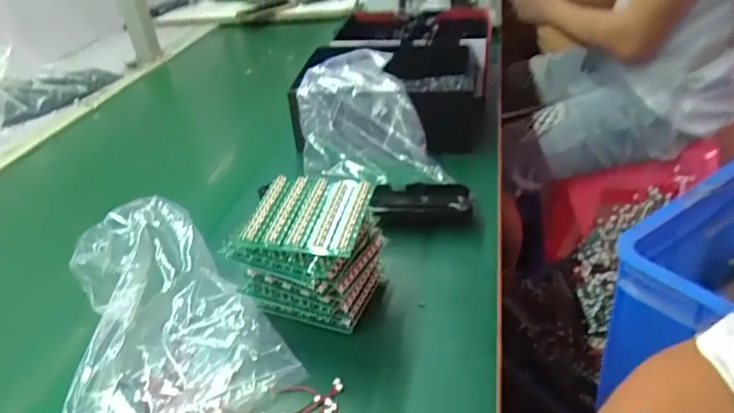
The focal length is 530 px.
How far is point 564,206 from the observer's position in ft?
4.358

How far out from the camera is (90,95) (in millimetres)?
1034

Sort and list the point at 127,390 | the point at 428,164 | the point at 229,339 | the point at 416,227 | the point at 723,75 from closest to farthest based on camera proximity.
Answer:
the point at 127,390, the point at 229,339, the point at 416,227, the point at 428,164, the point at 723,75

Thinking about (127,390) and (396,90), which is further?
(396,90)

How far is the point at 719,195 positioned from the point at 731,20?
63.7 cm

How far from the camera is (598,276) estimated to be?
2.717 ft

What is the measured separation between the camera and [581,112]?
1082 millimetres

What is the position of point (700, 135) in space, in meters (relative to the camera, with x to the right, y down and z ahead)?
(0.753, -0.161, 1.194)

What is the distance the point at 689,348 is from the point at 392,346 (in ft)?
0.693

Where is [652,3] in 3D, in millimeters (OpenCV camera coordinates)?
(619, -440, 1146)

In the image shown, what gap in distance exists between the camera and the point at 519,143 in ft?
3.674

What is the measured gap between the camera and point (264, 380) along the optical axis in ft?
1.317

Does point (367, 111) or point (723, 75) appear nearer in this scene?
point (367, 111)

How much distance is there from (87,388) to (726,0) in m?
1.246

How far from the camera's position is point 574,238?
1396 mm

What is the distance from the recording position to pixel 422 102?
2.473ft

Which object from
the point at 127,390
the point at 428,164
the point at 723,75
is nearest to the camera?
the point at 127,390

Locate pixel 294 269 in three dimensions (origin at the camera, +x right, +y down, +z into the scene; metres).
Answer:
(-0.054, 0.047, 0.394)

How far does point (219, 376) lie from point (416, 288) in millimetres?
184

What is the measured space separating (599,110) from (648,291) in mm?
635

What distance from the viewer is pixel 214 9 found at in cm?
176.8

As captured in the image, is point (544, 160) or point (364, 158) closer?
point (364, 158)

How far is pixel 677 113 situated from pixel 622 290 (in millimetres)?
705
